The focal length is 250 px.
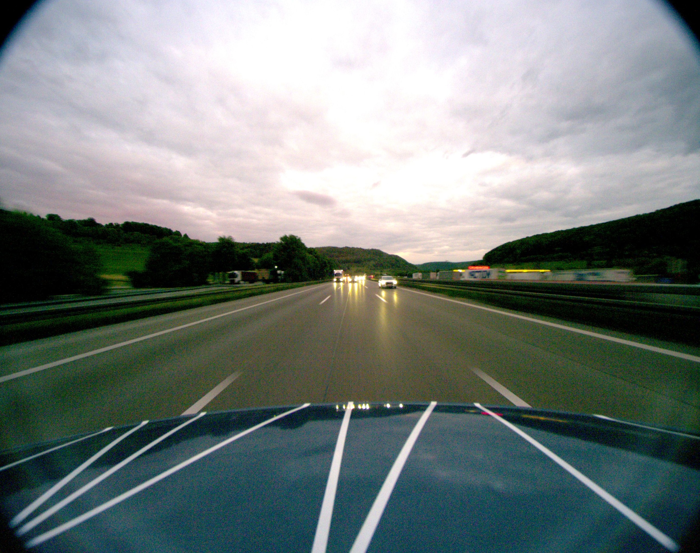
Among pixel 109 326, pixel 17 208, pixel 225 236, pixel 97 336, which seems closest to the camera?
pixel 97 336

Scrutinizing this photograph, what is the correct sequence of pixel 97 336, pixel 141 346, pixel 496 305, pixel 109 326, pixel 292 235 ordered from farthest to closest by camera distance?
pixel 292 235, pixel 496 305, pixel 109 326, pixel 97 336, pixel 141 346

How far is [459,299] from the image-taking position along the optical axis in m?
16.2

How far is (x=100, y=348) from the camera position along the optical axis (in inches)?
250

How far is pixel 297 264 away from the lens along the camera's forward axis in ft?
211

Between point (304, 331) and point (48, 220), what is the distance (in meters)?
42.0

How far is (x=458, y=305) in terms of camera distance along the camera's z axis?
12.9 meters

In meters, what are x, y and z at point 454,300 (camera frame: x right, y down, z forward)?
(6.48, 1.31, 15.51)

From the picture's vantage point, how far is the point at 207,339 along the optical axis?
23.1ft

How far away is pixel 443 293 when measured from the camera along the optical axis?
20156 millimetres

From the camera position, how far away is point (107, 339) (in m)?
7.39

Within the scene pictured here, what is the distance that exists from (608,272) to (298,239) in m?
61.0

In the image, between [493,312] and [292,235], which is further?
[292,235]

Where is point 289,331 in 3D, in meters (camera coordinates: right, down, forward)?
(-1.92, 1.63, 7.65)

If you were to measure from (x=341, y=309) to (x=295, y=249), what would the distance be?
46900 millimetres

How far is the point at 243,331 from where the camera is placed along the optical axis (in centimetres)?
780

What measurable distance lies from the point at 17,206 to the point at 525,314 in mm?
53903

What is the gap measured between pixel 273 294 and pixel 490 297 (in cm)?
1871

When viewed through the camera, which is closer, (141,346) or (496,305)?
(141,346)

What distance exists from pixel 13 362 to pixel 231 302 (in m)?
12.2

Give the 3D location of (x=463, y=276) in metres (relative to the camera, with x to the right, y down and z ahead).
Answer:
(32.10, -0.89, 70.28)

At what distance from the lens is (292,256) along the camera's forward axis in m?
57.0

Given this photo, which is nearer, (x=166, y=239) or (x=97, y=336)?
(x=97, y=336)
